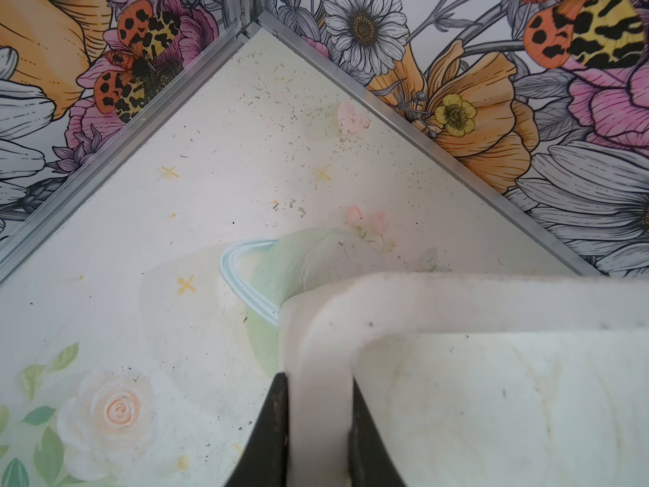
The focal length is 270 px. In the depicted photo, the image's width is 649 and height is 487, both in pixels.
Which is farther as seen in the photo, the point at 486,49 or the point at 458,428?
the point at 486,49

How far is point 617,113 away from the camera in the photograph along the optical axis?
268 mm

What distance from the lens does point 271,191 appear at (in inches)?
13.81

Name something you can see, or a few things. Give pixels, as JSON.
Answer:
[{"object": "white box", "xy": [483, 304]}]

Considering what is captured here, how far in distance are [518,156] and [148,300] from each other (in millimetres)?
491

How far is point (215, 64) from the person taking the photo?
0.378 meters

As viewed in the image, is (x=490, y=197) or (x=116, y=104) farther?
(x=490, y=197)

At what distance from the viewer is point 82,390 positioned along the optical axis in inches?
11.18

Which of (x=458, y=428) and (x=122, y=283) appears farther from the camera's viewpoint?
(x=122, y=283)

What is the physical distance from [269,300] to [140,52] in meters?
0.317

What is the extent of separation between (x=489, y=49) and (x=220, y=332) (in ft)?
1.360

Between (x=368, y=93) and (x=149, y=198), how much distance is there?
0.331 metres

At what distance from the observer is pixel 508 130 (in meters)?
0.346

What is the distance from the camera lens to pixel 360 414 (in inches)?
3.05

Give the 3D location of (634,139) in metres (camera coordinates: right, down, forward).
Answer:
(0.311, -0.098, 0.277)

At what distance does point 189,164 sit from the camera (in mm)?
343

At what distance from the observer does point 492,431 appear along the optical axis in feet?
0.366

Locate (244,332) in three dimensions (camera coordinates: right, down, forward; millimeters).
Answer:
(-93, 96, 314)
